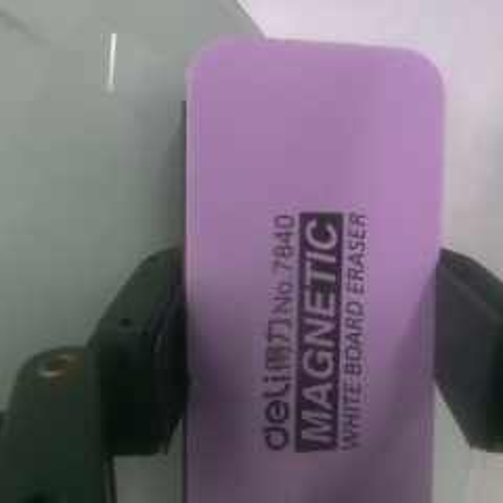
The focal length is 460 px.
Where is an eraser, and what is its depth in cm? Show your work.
Location: (315, 210)
Endpoints: (183, 269), (434, 273)
Span in pixels = √((434 − 183)² + (273 − 269)²) = 251 px
True span ≈ 4.8 cm
Depth = focal length × true span ÷ span in pixels = 460 × 4.8 ÷ 251 = 8.8 cm
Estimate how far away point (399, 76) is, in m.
0.087
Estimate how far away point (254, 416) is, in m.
0.085
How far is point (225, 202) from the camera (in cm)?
8.4
